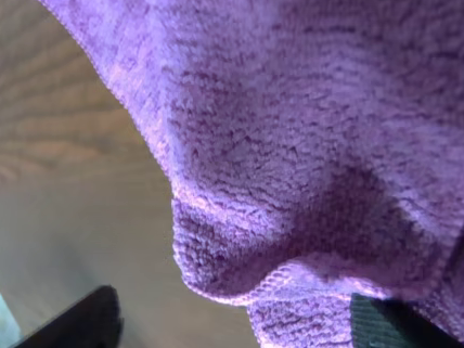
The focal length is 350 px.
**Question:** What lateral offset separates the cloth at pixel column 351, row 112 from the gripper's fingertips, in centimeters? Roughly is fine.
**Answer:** Estimate: 3 centimeters right.

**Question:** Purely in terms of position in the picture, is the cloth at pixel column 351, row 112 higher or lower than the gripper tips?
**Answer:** In the picture, the cloth at pixel column 351, row 112 appears higher than the gripper tips.

